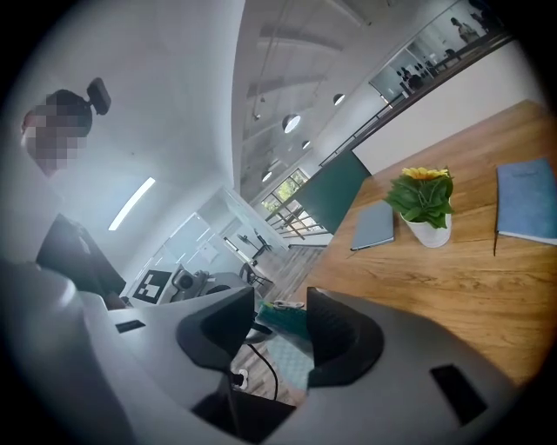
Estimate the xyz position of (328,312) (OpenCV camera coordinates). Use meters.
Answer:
(0.032, 0.059, 0.073)

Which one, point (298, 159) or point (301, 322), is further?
point (298, 159)

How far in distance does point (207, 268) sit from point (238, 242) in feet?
4.48

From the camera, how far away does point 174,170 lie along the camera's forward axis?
2.25 meters

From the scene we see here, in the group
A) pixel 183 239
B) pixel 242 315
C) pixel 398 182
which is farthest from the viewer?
pixel 183 239

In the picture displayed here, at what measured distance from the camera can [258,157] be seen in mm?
4382

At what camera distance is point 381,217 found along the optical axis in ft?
1.27

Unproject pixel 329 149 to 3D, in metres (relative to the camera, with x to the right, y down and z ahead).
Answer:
(2.213, -3.257, 5.190)

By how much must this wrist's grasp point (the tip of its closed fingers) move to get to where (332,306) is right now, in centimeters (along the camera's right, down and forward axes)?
(4.0, 0.0, -3.5)

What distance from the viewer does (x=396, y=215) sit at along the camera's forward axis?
344 mm

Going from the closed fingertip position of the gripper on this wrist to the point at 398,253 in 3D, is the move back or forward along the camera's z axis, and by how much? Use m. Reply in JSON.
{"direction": "forward", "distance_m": 0.155}

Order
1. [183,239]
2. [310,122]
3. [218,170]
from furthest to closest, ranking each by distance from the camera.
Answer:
[310,122] > [218,170] > [183,239]

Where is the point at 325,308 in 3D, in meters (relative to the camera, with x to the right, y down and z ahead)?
(0.031, 0.058, 0.076)

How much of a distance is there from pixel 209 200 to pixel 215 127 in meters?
1.75

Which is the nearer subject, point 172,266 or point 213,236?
point 172,266

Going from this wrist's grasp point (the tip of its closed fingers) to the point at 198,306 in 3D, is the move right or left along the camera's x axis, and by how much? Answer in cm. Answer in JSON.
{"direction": "left", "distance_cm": 3.5}

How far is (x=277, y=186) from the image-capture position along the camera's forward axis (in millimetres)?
4827

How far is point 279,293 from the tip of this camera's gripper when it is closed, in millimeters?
2247

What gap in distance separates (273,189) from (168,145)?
3592 mm

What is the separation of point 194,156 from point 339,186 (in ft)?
9.85

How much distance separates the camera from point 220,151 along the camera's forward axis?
7.006 feet

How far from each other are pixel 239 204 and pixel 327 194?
2.53m

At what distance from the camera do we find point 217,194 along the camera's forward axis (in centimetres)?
306.3

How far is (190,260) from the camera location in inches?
103.28

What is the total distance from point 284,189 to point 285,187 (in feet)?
0.34

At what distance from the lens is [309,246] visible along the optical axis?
2540 millimetres
